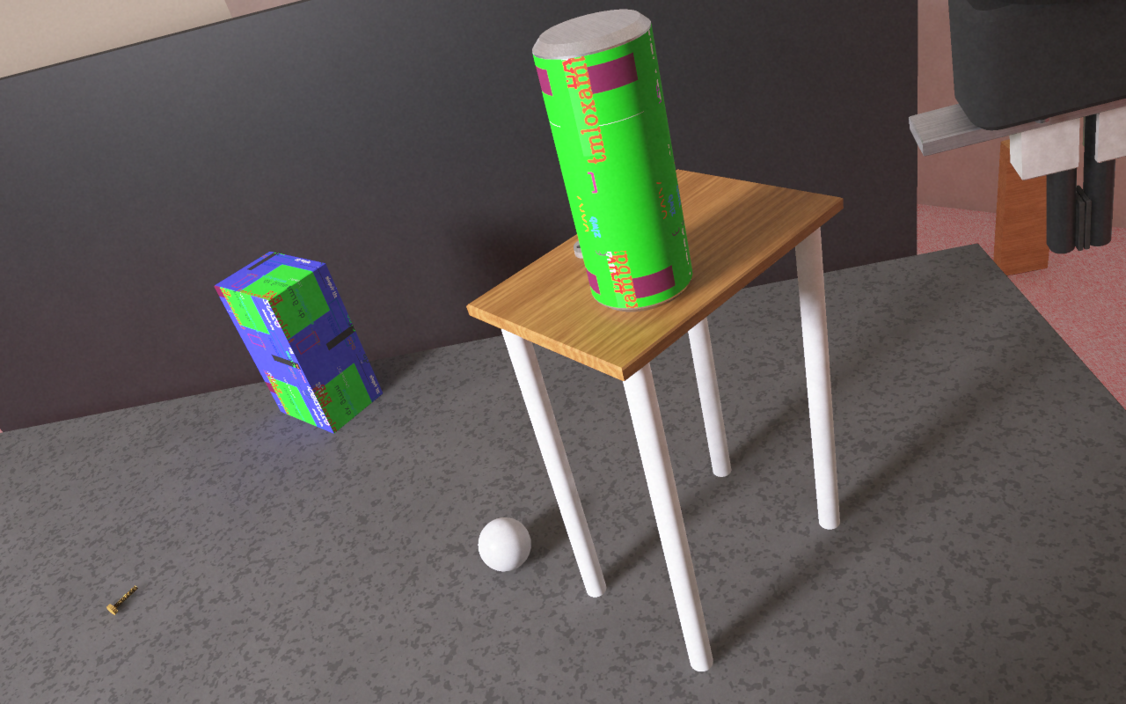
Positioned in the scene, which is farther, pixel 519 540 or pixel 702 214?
pixel 519 540

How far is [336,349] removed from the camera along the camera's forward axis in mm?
822

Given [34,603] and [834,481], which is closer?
[834,481]

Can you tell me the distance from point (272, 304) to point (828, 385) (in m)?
0.492

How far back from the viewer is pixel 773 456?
0.673m

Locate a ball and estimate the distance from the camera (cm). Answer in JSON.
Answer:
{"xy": [504, 544], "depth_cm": 61.4}

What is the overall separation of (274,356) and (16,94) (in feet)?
1.665

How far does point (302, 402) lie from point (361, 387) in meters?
0.060

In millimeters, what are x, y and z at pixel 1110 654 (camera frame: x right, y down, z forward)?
(314, 173, 480)

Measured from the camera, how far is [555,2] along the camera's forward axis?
928 millimetres

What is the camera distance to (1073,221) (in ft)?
1.042

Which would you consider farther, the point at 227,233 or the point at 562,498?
the point at 227,233

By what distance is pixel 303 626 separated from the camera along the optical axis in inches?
25.19

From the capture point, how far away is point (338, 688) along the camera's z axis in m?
0.585

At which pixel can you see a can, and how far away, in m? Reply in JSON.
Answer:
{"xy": [616, 157], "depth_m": 0.369}

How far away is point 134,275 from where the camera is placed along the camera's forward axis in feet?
3.696

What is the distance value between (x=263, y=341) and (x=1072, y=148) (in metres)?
0.702

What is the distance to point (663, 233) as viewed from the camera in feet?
1.297

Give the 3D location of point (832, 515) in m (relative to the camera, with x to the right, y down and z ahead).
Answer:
(0.190, 0.115, 0.592)
